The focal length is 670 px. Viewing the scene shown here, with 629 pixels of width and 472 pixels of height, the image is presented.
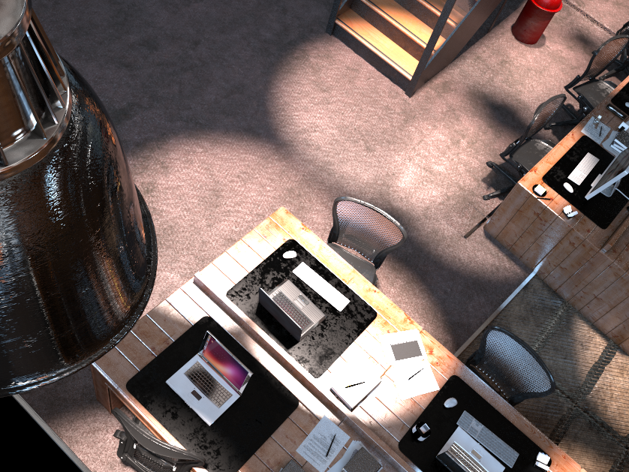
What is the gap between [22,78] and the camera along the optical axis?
664 mm

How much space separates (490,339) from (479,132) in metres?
2.99

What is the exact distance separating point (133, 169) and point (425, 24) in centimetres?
340

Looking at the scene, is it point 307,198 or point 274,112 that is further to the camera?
point 274,112

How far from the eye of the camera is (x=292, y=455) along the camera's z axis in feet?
13.2

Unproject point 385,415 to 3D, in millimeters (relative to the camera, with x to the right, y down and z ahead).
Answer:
(457, 1153, 4281)

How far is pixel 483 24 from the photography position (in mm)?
7893

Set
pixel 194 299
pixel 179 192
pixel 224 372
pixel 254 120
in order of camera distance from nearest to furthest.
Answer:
pixel 224 372 → pixel 194 299 → pixel 179 192 → pixel 254 120

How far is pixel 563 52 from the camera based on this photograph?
26.0ft

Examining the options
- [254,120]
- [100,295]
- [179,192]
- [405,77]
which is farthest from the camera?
[405,77]

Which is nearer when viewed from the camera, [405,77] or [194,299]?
[194,299]

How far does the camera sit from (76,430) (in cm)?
456

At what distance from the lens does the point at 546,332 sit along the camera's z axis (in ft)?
18.9

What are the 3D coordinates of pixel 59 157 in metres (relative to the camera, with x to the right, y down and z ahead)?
(-0.27, -0.08, 0.73)

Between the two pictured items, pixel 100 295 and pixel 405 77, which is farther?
pixel 405 77

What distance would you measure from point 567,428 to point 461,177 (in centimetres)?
251

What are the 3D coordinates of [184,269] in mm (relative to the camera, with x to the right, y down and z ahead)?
(-1036, 263, 5359)

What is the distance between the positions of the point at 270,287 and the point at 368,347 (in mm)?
781

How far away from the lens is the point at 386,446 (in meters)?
4.08

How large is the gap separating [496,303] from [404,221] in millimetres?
1092

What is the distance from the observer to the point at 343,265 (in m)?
4.81

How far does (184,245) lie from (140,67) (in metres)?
2.01

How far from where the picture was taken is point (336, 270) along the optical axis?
478cm
